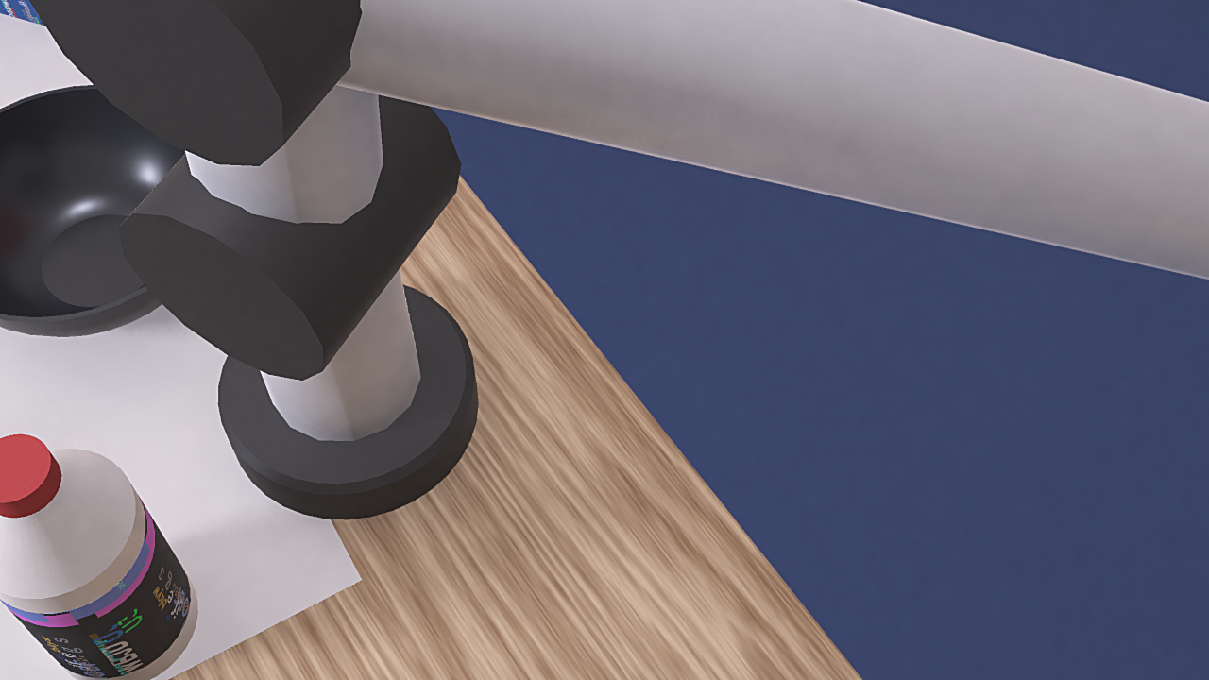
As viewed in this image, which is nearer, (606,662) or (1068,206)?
(1068,206)

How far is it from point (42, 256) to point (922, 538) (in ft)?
3.849

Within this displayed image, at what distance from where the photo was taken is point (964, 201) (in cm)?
55.3

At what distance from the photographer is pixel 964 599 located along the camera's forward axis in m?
1.632

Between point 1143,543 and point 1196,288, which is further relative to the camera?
point 1196,288

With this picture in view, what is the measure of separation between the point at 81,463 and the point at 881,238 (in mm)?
1494

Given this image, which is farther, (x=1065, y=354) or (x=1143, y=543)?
(x=1065, y=354)

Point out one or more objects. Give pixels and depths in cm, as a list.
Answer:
- bowl [73,212]: 79.3 cm

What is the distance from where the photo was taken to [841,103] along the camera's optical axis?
50.9cm

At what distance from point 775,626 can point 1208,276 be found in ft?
0.839

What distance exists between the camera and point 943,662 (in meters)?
1.589

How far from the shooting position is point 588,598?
67.0 centimetres

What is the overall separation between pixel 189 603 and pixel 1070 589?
1.249 metres

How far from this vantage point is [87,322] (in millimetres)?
696

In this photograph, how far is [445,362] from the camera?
70.3 centimetres

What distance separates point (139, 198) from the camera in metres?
0.797

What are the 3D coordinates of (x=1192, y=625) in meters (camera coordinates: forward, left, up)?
(1.614, -0.685, -0.333)

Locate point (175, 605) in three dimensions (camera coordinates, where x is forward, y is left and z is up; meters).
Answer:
(0.632, 0.196, -0.121)
